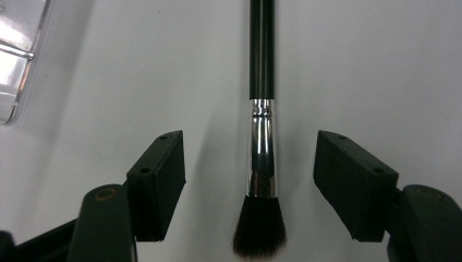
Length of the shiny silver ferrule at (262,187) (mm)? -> 46 mm
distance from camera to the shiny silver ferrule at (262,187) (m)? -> 0.098 m
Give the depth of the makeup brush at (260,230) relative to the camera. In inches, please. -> 3.9 in
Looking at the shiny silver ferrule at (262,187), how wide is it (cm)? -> 1.1 cm
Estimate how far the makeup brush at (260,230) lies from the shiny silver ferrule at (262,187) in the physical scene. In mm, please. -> 19 mm
